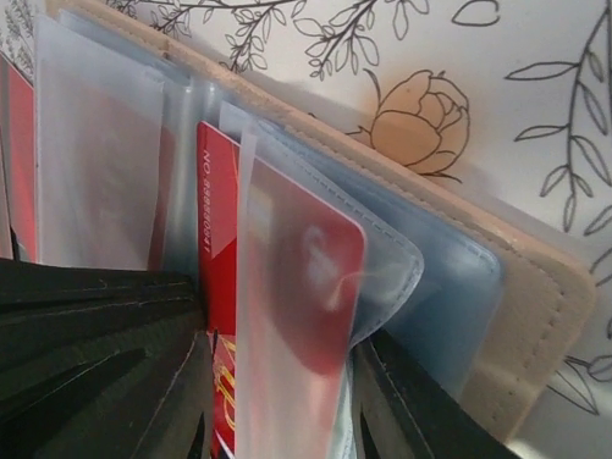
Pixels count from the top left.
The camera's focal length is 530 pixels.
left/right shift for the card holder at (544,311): right by 37mm
